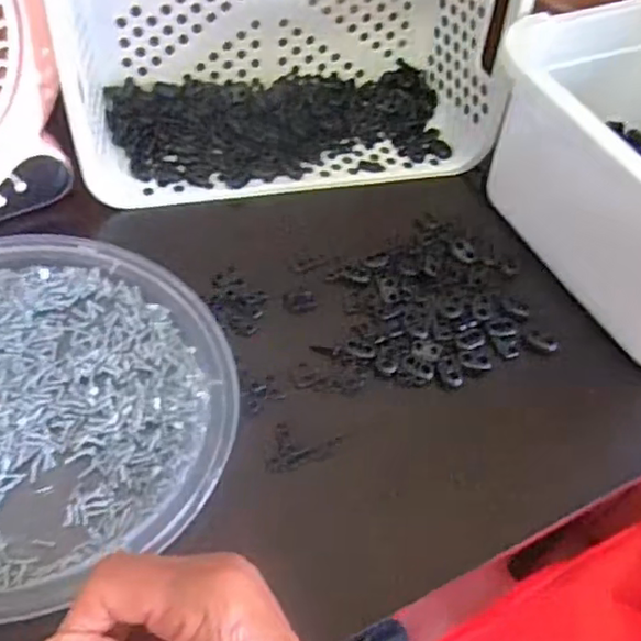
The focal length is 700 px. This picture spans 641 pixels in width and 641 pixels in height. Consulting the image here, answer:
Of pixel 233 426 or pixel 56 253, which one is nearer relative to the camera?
pixel 233 426

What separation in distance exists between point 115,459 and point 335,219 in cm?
24.0

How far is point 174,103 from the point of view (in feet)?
1.855

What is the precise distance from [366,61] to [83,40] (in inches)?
9.06

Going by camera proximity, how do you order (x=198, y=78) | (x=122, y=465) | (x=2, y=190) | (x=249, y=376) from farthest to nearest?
(x=198, y=78) → (x=2, y=190) → (x=249, y=376) → (x=122, y=465)

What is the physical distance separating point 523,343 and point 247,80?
312 mm

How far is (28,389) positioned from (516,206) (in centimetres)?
35.8

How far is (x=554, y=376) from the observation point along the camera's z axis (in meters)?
0.453

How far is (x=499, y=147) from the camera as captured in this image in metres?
0.530

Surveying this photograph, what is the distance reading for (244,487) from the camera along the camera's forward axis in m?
0.378

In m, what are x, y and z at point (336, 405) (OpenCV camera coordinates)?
(0.010, 0.052, 0.421)

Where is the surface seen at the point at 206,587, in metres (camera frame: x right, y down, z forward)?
(-0.042, 0.098, 0.249)

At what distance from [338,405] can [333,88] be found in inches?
12.27

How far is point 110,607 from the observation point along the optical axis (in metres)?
0.249

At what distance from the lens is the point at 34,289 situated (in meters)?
0.436

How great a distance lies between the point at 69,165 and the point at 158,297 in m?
0.124

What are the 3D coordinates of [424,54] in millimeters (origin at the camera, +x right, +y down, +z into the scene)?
(87, -222, 608)

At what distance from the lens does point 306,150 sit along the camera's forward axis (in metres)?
0.565

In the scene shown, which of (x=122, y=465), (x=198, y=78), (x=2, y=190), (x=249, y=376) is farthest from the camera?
(x=198, y=78)

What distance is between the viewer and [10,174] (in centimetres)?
47.1

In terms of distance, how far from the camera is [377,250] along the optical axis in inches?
19.86

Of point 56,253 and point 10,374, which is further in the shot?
point 56,253

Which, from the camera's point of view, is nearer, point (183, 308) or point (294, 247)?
point (183, 308)
